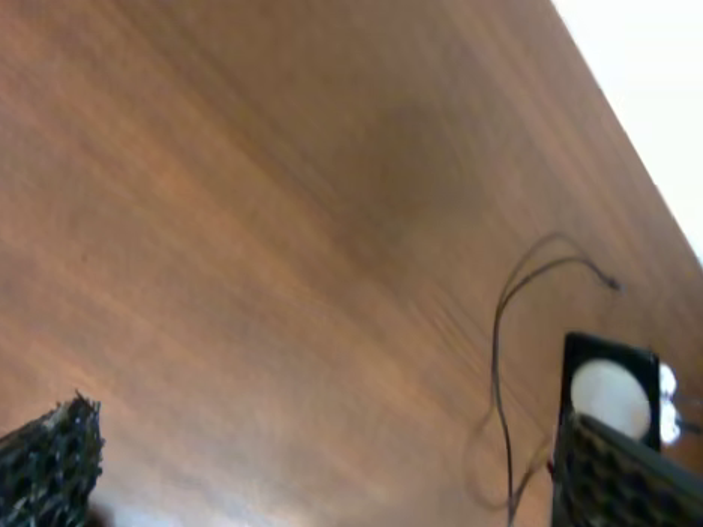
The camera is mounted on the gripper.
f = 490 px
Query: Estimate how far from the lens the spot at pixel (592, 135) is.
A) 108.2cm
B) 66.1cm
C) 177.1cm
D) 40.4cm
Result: B
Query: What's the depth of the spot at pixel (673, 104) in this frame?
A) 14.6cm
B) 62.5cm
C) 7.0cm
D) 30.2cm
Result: B
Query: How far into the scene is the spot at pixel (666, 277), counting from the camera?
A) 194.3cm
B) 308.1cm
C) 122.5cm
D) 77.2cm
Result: D
